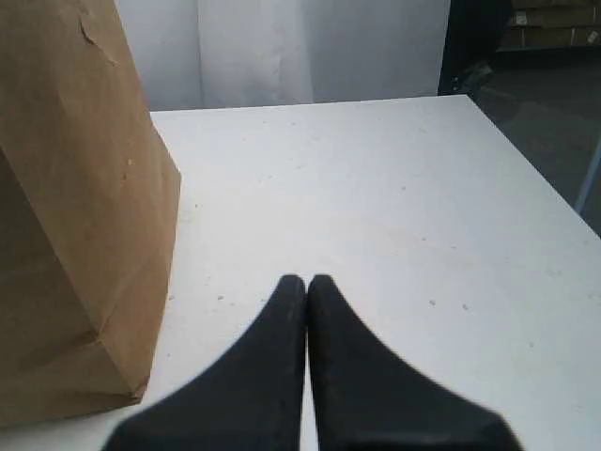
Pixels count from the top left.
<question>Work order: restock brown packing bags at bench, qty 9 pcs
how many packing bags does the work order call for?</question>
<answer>The work order calls for 9 pcs.</answer>
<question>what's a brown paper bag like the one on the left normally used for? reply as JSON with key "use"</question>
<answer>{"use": "carrying or packing goods such as groceries"}</answer>
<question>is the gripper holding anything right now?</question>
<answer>No, it's empty.</answer>
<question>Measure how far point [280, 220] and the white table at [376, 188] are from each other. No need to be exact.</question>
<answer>0.11 m</answer>
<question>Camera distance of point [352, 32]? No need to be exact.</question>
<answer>0.81 m</answer>
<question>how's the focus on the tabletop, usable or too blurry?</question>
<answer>Usable, a bit soft.</answer>
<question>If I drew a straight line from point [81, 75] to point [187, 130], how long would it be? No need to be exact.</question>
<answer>0.37 m</answer>
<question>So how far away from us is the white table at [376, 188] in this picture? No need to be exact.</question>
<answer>0.48 m</answer>
